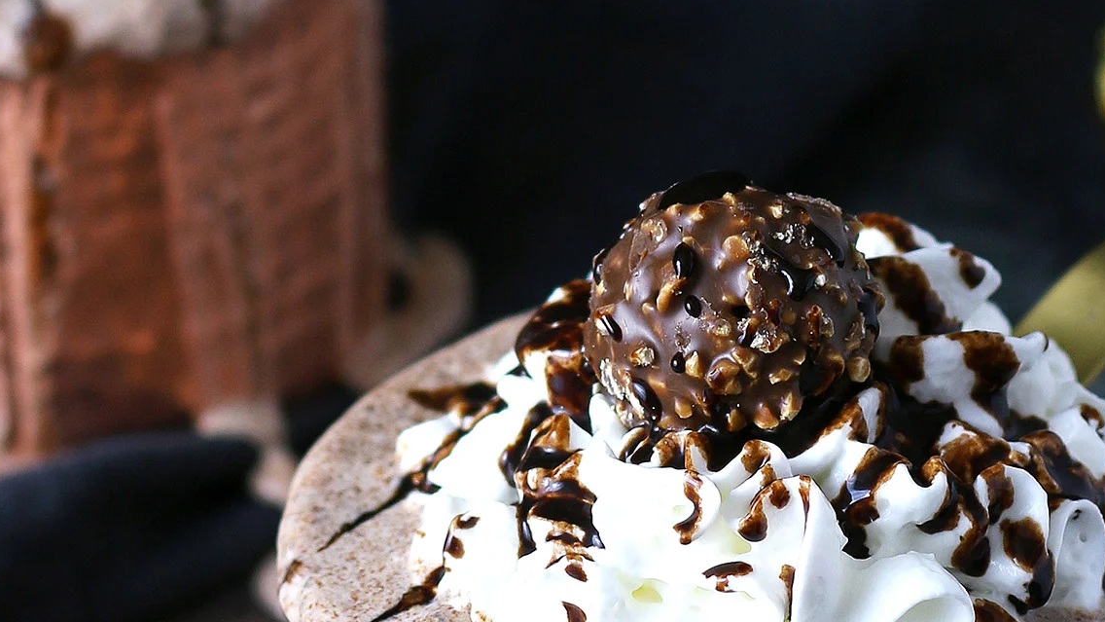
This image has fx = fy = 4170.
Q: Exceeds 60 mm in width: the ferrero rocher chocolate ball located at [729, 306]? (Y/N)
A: N
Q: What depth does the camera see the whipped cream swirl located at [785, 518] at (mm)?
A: Around 401 mm
